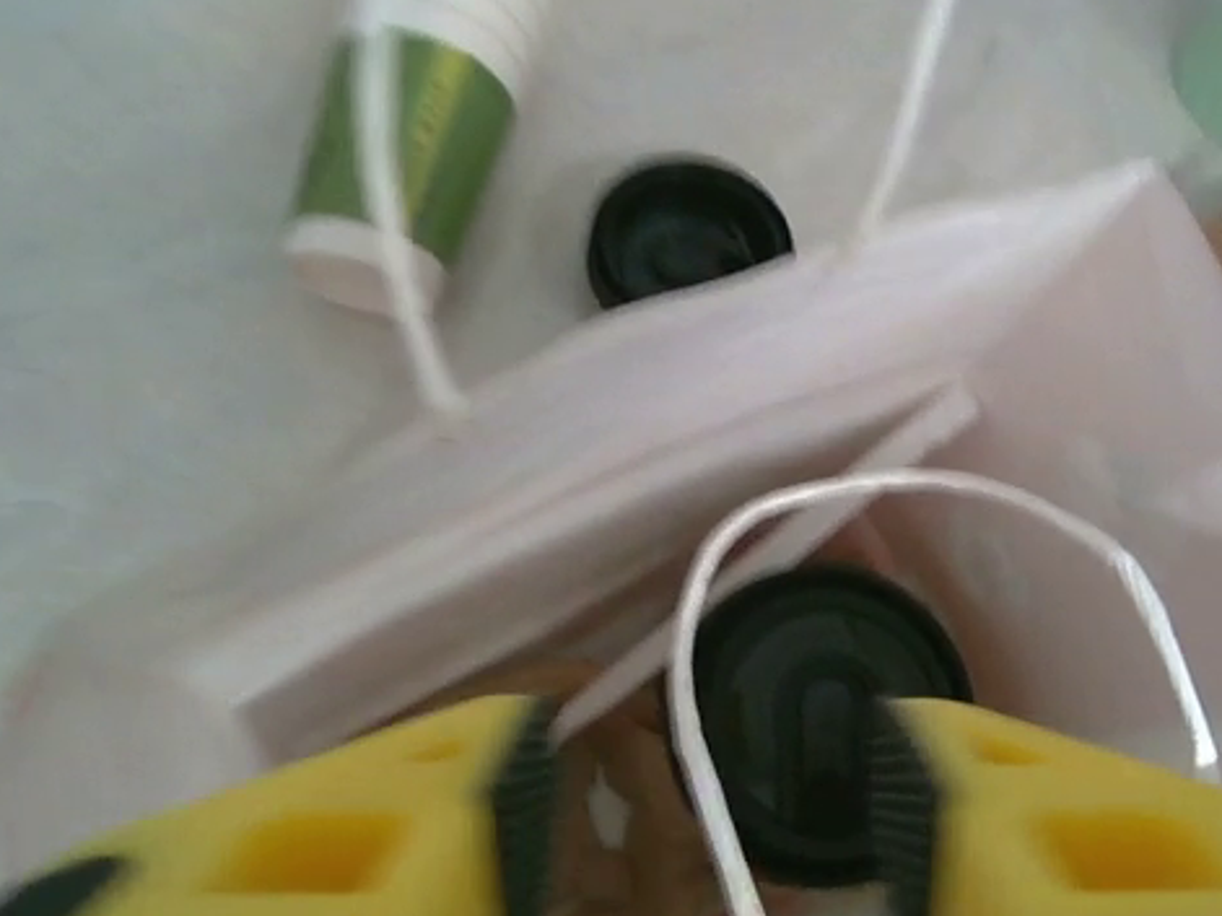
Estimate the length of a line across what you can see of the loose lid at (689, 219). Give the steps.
Real size ≈ 8.6 cm
Edges: (588, 248), (770, 196)
Size in the image = √((770 − 588)² + (248 − 196)²) = 189 px
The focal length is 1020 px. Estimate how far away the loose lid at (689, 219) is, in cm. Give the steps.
Depth = focal length × real size ÷ size in the image = 1020 × 8.6 ÷ 189 = 46.4 cm
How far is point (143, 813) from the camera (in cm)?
34.5
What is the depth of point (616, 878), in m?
0.35
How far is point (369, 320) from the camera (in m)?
0.43
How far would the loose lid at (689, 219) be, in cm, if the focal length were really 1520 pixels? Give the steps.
Depth = focal length × real size ÷ size in the image = 1520 × 8.6 ÷ 189 = 69.2 cm
